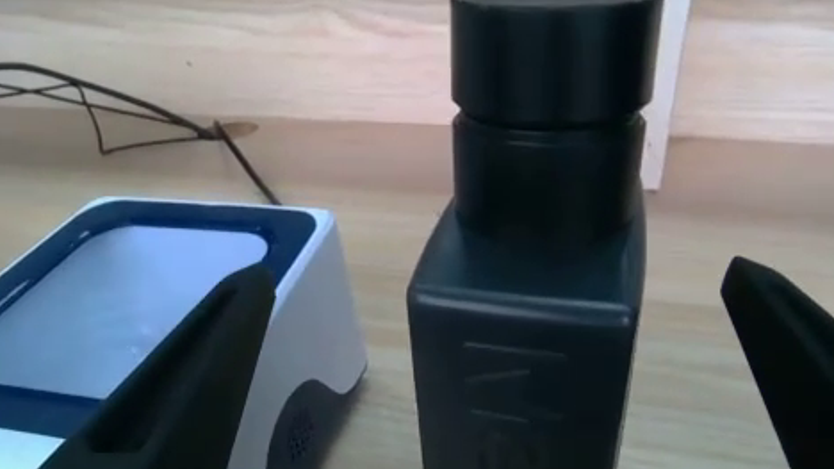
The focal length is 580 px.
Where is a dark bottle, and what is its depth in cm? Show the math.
Pixel: (526, 284)
Edges: (411, 282), (640, 296)
Apparent size = sqrt((640 - 411)^2 + (296 - 282)^2) = 229 px
Actual size: about 3.2 cm
Distance from the camera = focal length * actual size / apparent size = 580 * 3.2 / 229 = 8.1 cm
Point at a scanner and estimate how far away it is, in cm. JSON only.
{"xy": [8, 377], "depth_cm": 13.6}
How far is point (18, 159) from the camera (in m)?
0.441
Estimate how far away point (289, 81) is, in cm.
46.7
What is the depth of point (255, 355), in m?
0.108
